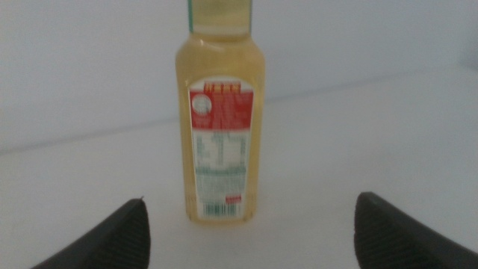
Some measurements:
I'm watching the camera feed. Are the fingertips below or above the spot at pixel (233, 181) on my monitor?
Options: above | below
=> below
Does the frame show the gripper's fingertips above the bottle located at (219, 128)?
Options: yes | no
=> no
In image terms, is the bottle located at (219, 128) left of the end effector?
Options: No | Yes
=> Yes
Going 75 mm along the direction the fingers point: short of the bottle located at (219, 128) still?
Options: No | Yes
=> Yes
